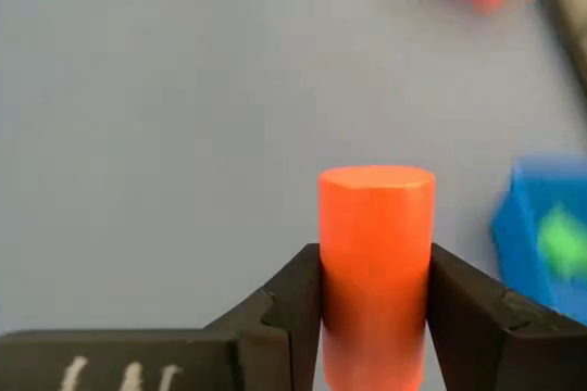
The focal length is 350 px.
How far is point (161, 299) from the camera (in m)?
0.207
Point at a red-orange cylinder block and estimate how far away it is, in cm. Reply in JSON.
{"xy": [375, 197], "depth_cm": 7.3}
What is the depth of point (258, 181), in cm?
24.8
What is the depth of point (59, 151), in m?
0.237
